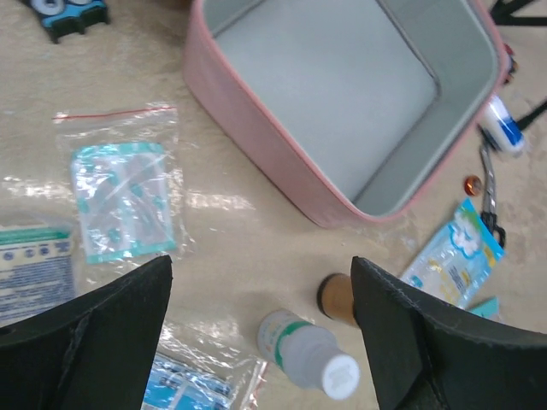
<question>Edge to edge, how wide is the white bottle at (302, 348) in mm?</question>
<answer>43 mm.</answer>
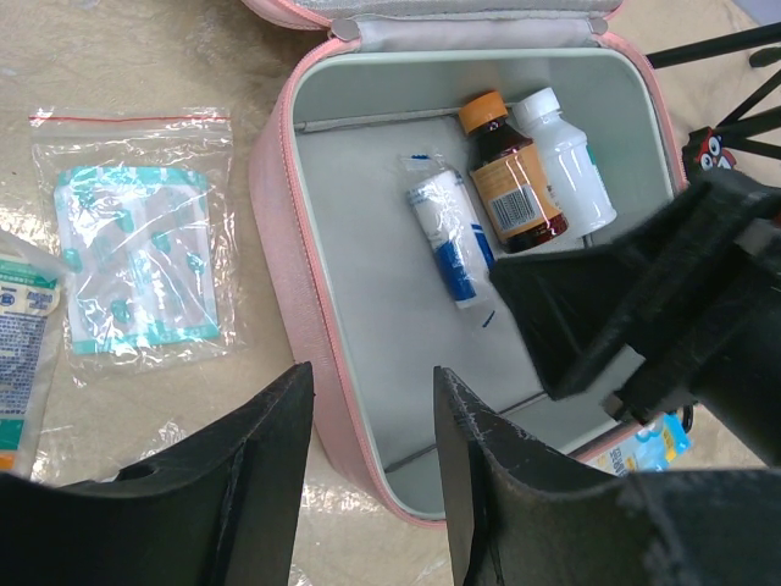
<question>Edge to edge, how wide is the brown bottle at (508, 173) in mm?</question>
<answer>41 mm.</answer>
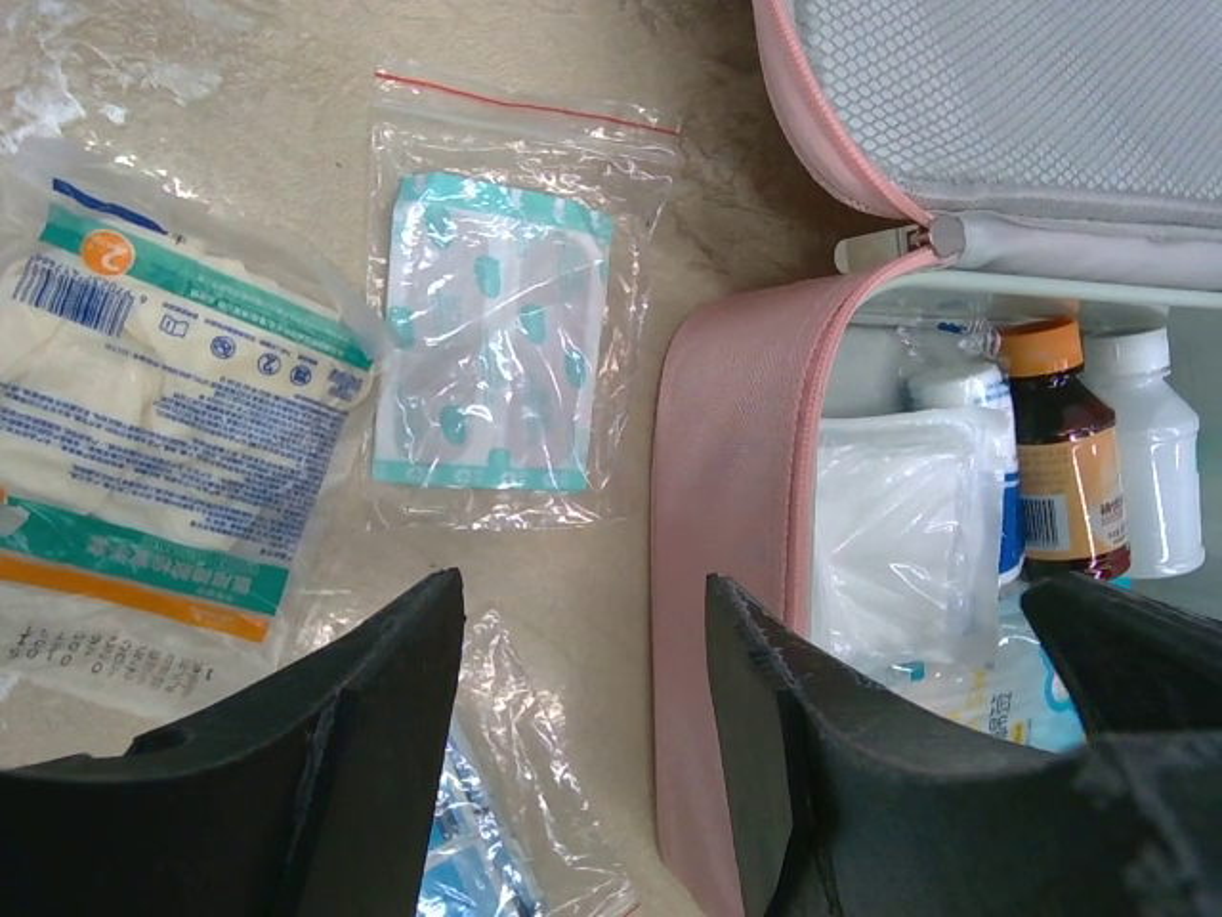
<question>Edge to edge, how wide is the orange cap at (1041, 348) in mm?</question>
<answer>27 mm.</answer>
